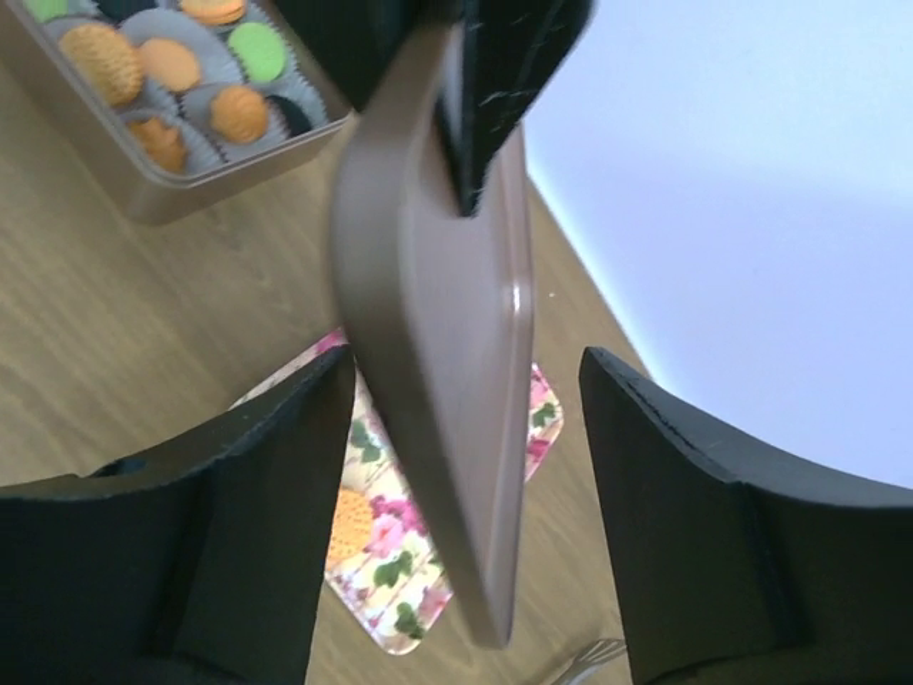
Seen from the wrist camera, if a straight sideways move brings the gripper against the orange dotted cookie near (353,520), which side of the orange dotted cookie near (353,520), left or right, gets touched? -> right
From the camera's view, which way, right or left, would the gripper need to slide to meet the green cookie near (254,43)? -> left
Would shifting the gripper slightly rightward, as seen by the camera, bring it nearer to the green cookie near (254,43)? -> no
